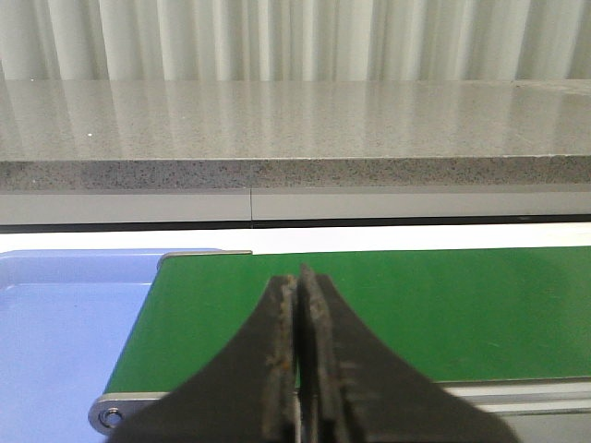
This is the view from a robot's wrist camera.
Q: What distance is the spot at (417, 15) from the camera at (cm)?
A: 100.8
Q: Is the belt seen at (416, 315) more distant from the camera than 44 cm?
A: no
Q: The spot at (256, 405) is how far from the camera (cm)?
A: 6.2
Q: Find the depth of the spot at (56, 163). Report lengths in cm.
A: 54.0
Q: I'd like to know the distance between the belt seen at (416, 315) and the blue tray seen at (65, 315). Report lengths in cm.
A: 31.4
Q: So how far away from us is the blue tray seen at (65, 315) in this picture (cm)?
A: 41.9
